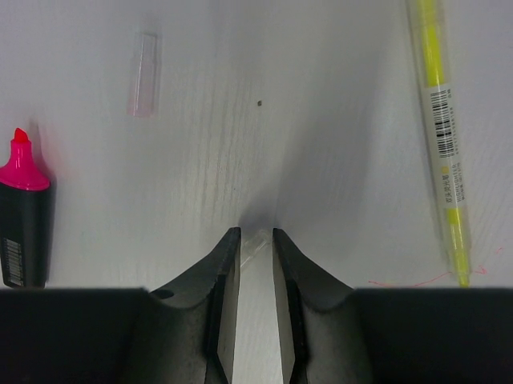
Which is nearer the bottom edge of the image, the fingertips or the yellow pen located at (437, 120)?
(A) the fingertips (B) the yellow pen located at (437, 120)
A
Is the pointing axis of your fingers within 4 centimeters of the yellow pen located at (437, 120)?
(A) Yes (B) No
B
